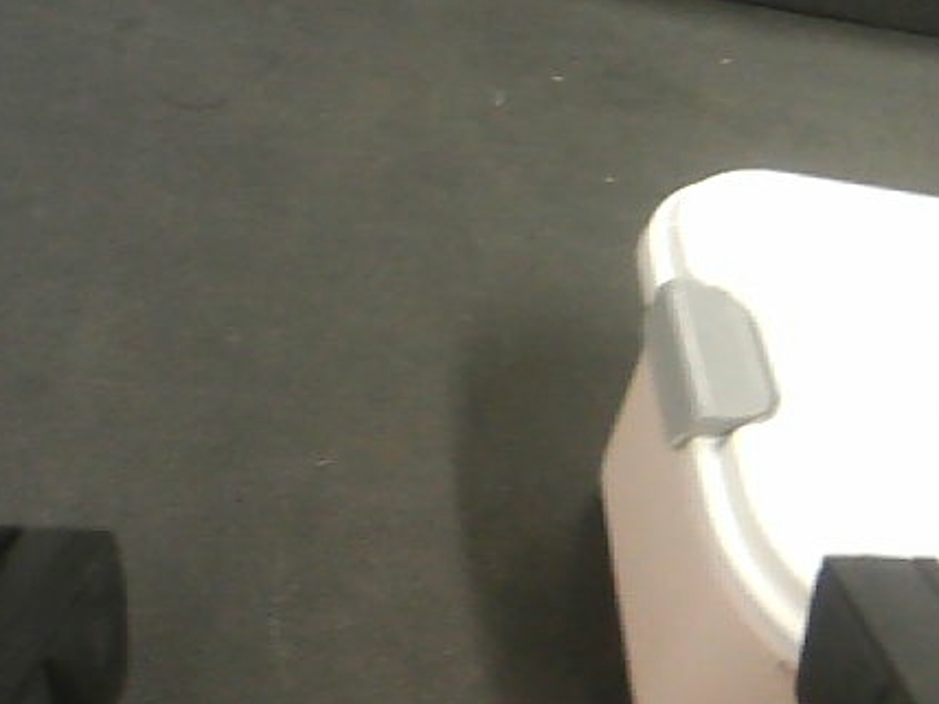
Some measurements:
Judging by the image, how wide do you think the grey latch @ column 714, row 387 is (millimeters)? ~36 mm.
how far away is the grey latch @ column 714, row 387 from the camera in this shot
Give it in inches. ~13.3 in.
